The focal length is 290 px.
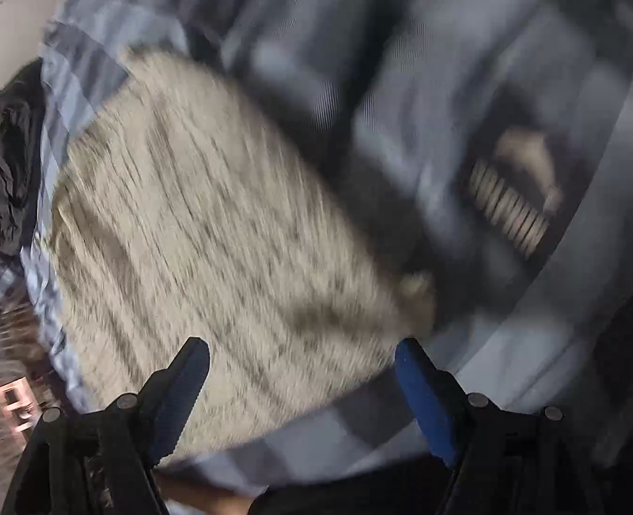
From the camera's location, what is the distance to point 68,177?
0.800 feet

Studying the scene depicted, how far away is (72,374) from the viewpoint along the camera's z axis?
282 millimetres

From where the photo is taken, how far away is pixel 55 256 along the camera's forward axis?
0.253 meters

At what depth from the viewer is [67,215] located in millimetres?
247

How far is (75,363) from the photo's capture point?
0.290 metres
